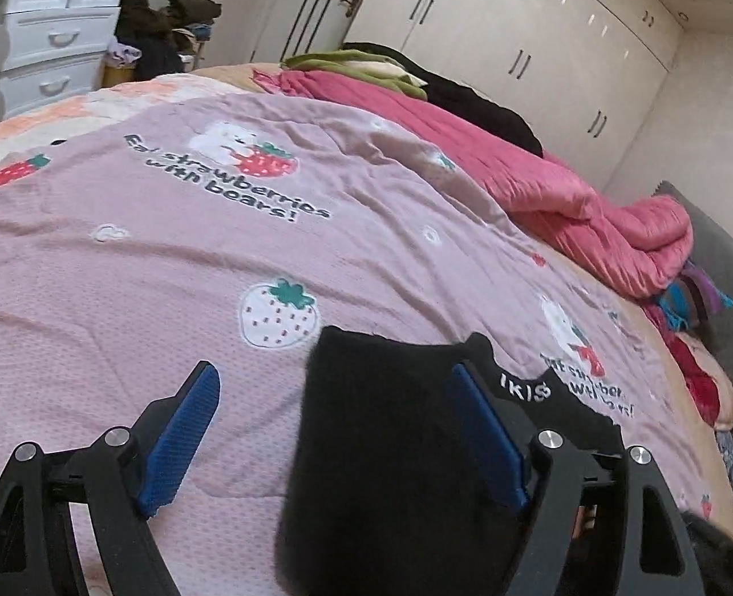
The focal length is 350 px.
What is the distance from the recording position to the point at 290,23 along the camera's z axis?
231.3 centimetres

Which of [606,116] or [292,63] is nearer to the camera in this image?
[292,63]

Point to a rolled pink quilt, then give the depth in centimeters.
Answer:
(590,222), 96.1 centimeters

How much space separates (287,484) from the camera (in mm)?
172

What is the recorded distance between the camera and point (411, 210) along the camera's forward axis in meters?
0.498

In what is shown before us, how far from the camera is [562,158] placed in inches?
91.97

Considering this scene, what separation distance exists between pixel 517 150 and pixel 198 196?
825mm

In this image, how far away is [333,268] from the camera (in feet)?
1.084

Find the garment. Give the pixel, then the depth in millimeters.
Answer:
[379, 456], 201 millimeters

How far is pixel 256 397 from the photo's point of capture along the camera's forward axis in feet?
0.662

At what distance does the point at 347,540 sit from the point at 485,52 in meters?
2.714

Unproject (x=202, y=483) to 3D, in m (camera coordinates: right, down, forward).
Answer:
(-0.082, 0.098, 0.150)

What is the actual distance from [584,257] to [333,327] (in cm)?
98.1

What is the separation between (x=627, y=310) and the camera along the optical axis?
3.044 feet

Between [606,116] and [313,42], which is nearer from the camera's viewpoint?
[606,116]

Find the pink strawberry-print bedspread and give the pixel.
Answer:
[116, 268]

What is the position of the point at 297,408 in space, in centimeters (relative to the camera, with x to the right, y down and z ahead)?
(-4.2, 7.0, 21.0)

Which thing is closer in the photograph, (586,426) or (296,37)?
(586,426)

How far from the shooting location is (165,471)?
65 mm

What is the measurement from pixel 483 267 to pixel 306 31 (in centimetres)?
296.8
